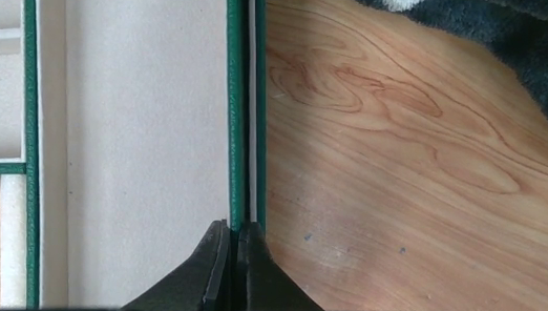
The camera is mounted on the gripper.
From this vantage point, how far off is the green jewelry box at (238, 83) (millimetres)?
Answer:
136
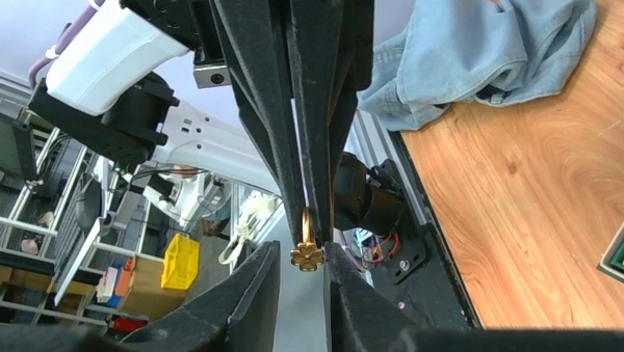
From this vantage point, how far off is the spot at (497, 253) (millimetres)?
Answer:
474
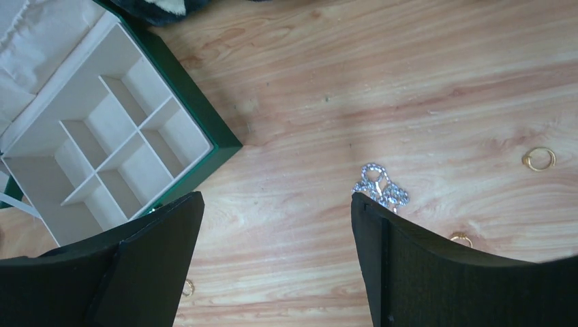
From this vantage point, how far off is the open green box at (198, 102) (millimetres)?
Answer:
313
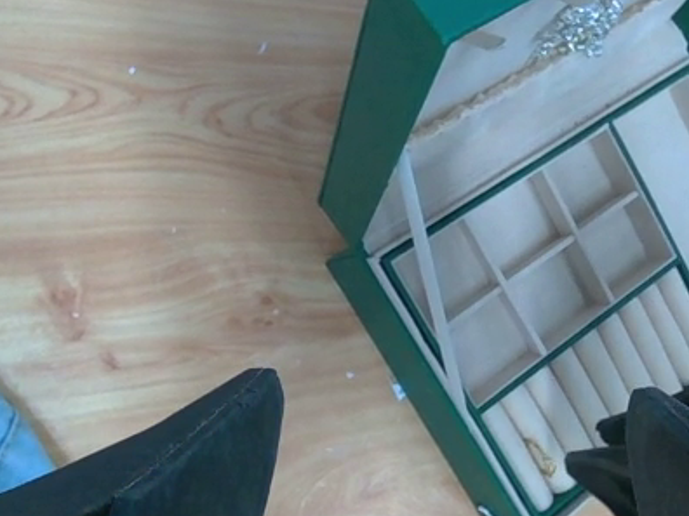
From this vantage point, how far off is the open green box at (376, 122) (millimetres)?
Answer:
245
